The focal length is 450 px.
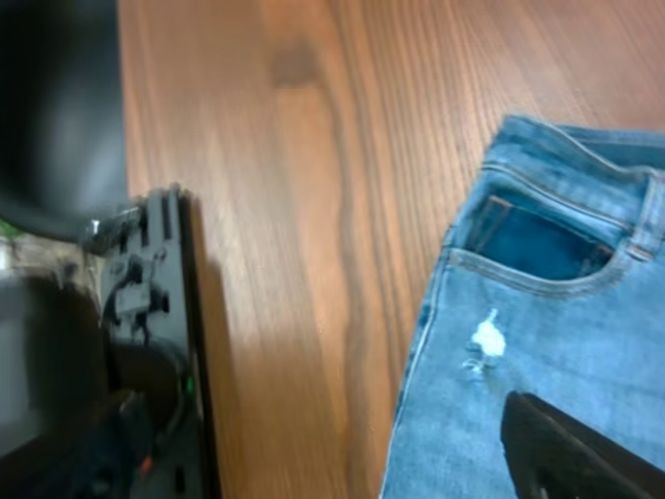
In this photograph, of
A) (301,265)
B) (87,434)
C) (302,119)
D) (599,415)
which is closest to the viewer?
(87,434)

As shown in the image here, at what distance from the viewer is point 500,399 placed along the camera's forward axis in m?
0.246

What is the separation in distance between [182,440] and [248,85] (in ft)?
0.891

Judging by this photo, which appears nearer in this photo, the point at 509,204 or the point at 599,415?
the point at 599,415

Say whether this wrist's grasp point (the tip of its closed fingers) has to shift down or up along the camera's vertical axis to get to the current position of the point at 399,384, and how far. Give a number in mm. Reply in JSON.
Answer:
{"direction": "down", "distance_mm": 48}

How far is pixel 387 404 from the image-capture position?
27.4cm

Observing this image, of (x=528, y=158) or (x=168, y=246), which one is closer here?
(x=528, y=158)

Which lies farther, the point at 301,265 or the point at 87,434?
the point at 301,265

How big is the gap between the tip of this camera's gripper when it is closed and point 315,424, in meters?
0.202

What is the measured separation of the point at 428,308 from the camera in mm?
273

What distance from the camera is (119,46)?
430 millimetres

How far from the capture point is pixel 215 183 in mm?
353

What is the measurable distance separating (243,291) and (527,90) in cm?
24.0

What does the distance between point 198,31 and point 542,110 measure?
300mm

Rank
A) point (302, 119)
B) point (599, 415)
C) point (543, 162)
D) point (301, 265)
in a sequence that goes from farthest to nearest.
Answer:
point (302, 119) → point (301, 265) → point (543, 162) → point (599, 415)

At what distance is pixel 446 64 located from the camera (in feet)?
1.071

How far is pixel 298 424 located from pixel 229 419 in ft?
0.161

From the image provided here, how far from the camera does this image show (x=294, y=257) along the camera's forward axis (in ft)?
1.041

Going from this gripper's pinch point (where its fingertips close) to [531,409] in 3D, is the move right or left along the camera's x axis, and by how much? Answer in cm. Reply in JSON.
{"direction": "right", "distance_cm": 3.9}

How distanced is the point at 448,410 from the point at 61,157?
0.412 meters

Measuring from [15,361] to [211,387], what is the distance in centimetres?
15.8

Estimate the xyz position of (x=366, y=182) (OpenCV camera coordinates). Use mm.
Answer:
(24, -47, 318)

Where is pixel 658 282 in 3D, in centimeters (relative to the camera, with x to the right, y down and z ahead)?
(17.5, 1.7, 24.2)

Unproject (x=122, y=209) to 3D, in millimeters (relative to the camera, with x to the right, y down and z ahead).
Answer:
(-163, -31, 345)

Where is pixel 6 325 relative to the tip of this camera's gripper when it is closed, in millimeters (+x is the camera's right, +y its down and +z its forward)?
(-122, -6, 72)

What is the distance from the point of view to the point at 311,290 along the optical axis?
0.307m

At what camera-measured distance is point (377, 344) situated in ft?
0.936
